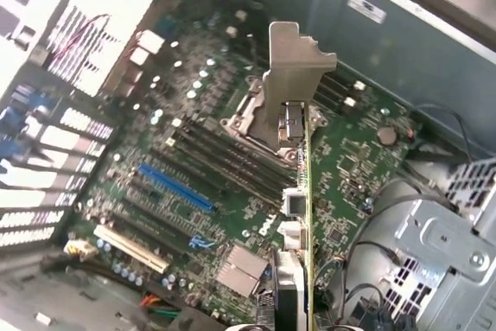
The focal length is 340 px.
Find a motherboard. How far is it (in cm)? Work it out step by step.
Pixel: (183, 210)
Edges: (126, 106), (350, 242)
Apparent size = sqrt((350 - 126)^2 + (242 - 106)^2) = 262 px
True size ≈ 28.7 cm
Depth = focal length * true size / apparent size = 340 * 28.7 / 262 = 37.2 cm
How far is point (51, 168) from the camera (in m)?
0.304
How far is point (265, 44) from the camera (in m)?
0.372
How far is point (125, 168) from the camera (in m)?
0.374
